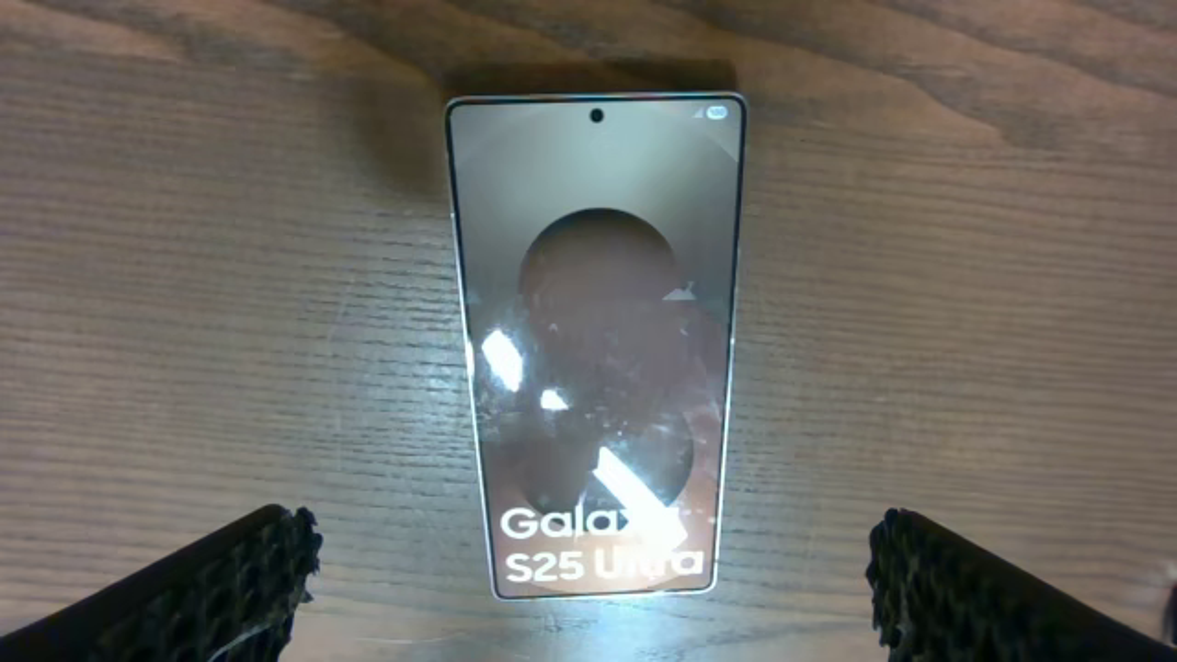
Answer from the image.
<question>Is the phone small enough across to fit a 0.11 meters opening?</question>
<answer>Yep.</answer>
